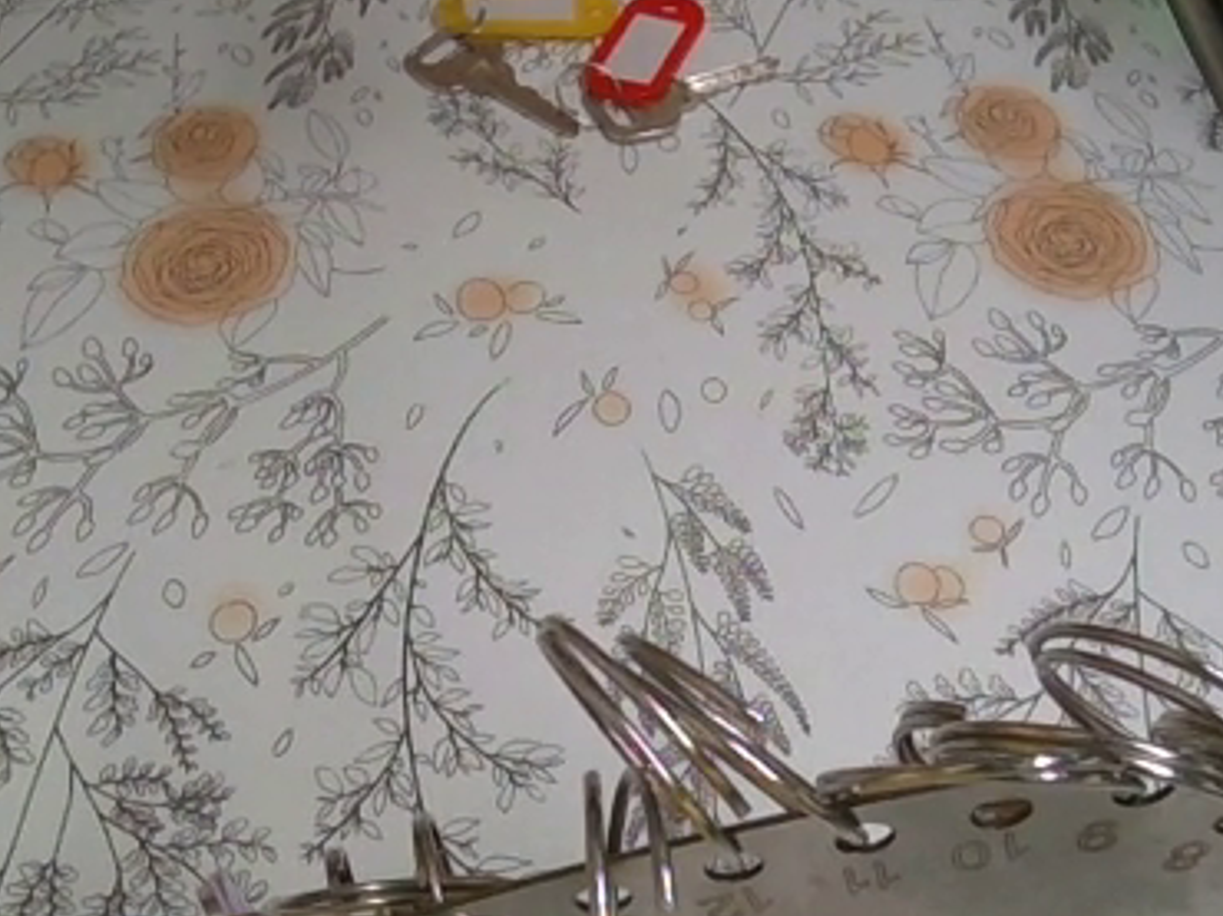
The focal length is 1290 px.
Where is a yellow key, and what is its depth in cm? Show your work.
Pixel: (487, 8)
Endpoints: (434, 6), (619, 6)
Size in pixels = 619 - 434 = 185 px
Physical size ≈ 5.0 cm
Distance from the camera = focal length · physical size / size in pixels = 1290 · 5.0 / 185 = 34.9 cm
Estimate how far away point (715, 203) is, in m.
0.31
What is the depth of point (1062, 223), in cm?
30.8
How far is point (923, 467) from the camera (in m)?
0.27
